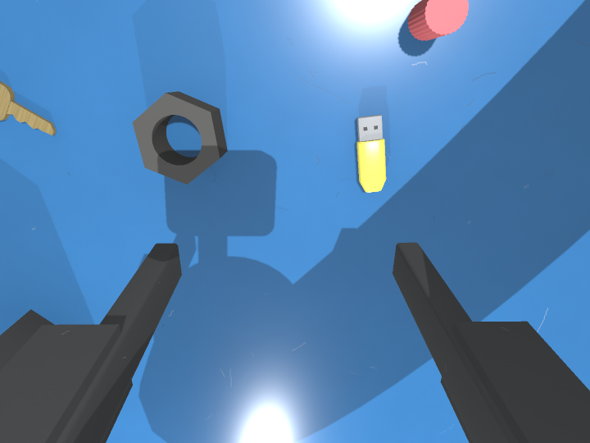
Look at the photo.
I want to know how far the nut seen at column 159, row 143 is from the camera. A rough figure will do. Reply in plain English. Relative to the camera, the nut seen at column 159, row 143 sits at a depth of 191 millimeters.
is the plug seen at column 371, row 153 further away than 100 millimeters from cam Yes
Quick one: depth of the key seen at column 21, row 111? A rough figure will do. Reply in plain English. Seen from the camera, the key seen at column 21, row 111 lies at a depth of 197 millimeters.
Work out how much farther the spot at column 223, row 413 lies from the camera than the cap seen at column 437, row 18 does. A rough figure will do. Reply in plain English. Subtracting the depth of the cap seen at column 437, row 18 from that of the spot at column 223, row 413 gives 117 millimeters.
What's the camera's distance to the spot at column 545, row 34? A rough figure will do. Reply in plain English. The depth of the spot at column 545, row 34 is 180 millimeters.
